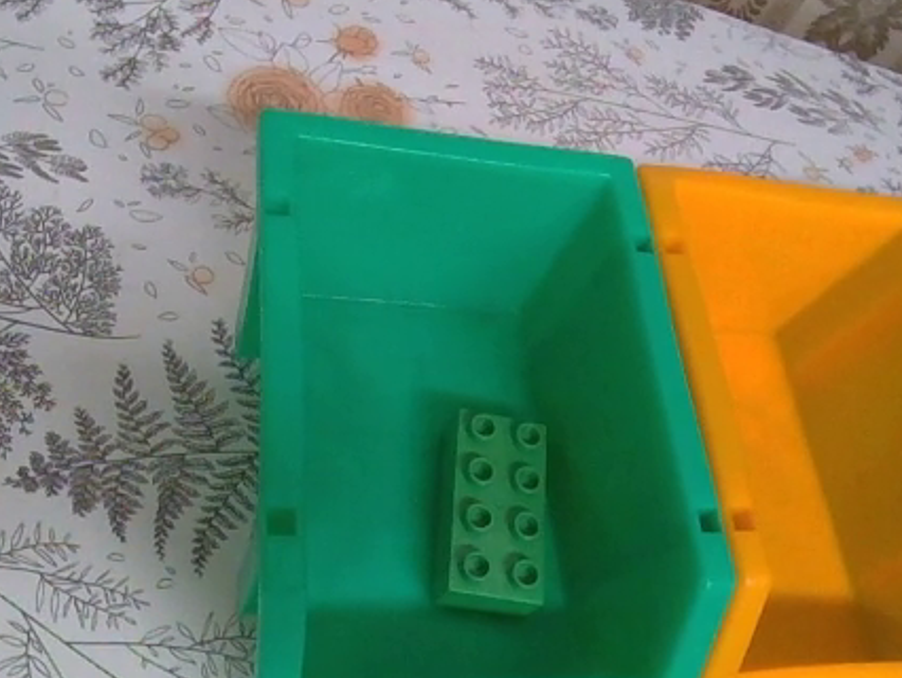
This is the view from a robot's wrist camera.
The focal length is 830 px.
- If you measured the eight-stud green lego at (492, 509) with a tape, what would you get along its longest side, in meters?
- 0.066 meters.
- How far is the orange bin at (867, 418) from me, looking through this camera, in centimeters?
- 31.3 centimeters.
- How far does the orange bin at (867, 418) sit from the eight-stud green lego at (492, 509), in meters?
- 0.160 meters.
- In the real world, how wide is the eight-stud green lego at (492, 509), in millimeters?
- 33 millimeters.
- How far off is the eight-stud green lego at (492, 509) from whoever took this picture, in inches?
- 10.5 inches.
